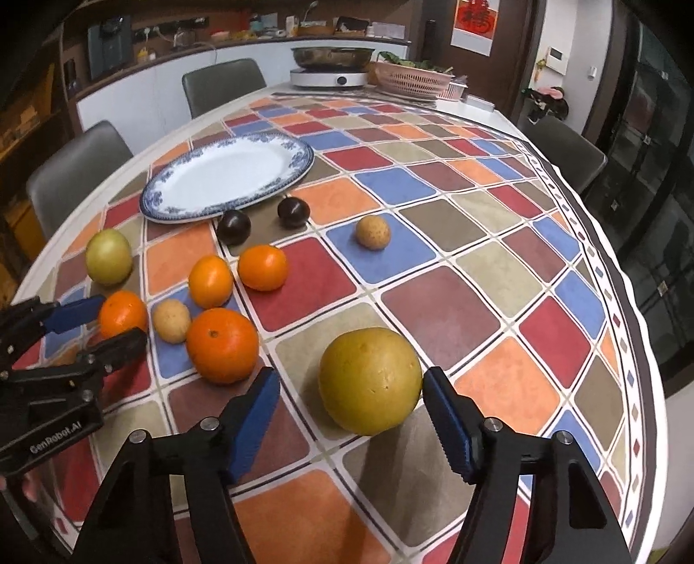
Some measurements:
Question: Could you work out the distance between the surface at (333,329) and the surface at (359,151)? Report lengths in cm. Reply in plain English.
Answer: The distance is about 26.7 cm.

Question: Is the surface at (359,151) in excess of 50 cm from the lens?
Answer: No

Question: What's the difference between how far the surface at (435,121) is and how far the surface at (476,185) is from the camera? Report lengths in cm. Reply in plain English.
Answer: It's 17.4 cm farther away.

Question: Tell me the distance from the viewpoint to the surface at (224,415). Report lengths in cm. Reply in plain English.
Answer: The depth is 7.7 cm.

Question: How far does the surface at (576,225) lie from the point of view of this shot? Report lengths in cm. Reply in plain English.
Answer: I'd estimate 28.7 cm.

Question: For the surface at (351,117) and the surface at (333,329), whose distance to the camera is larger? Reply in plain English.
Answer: I think the surface at (351,117).

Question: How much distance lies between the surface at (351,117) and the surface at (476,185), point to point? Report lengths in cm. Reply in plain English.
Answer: About 28.8 cm, straight-line.

